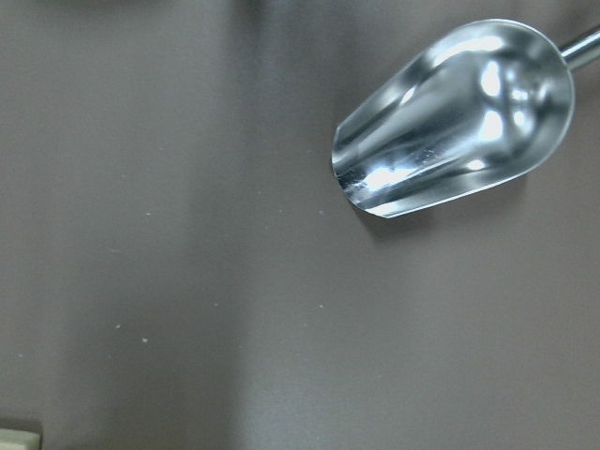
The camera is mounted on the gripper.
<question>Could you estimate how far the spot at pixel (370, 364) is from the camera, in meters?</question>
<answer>The spot at pixel (370, 364) sits about 0.294 m away.</answer>
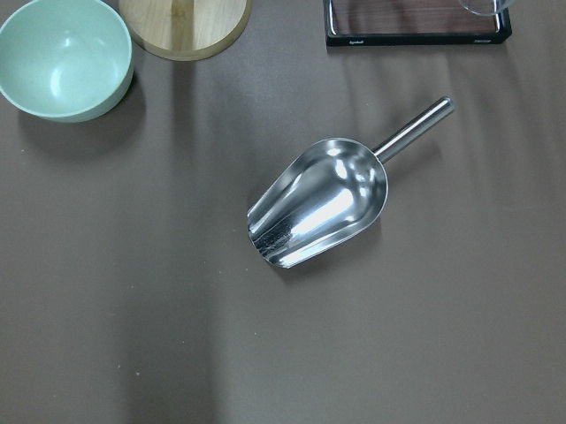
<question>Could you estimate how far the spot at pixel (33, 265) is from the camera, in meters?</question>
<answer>The spot at pixel (33, 265) sits about 0.410 m away.</answer>
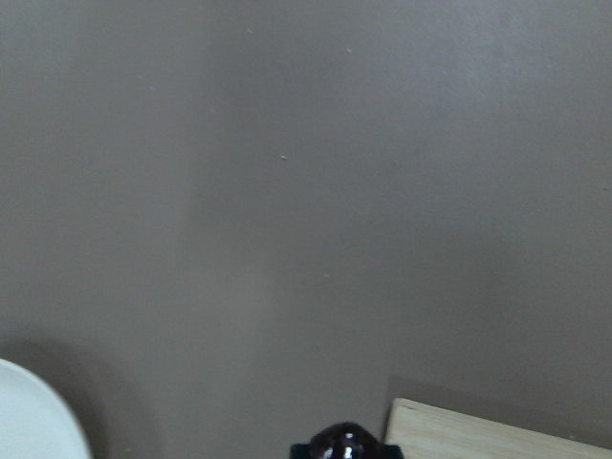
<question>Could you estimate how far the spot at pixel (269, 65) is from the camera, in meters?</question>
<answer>The spot at pixel (269, 65) sits about 0.342 m away.</answer>
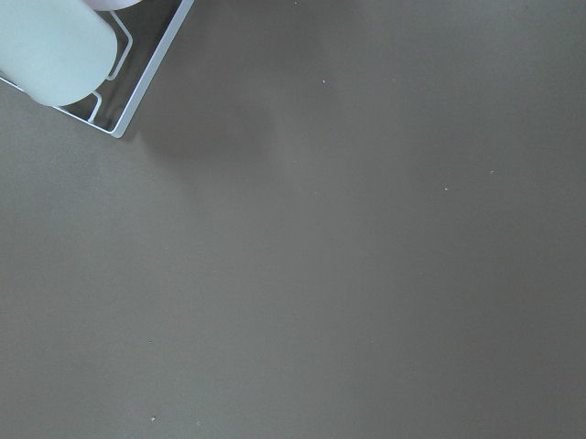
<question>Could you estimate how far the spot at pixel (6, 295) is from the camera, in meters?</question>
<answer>The spot at pixel (6, 295) sits about 0.375 m away.</answer>
